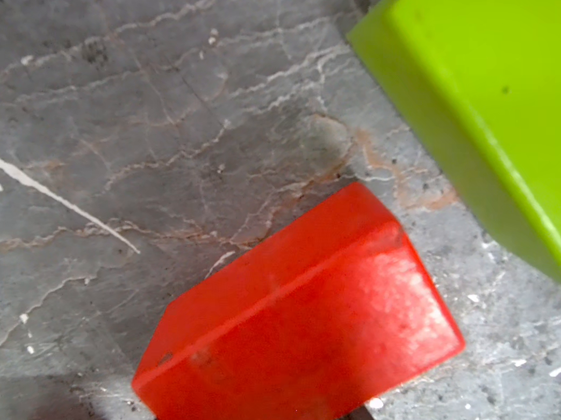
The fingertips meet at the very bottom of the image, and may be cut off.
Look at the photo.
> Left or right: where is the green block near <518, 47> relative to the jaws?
right
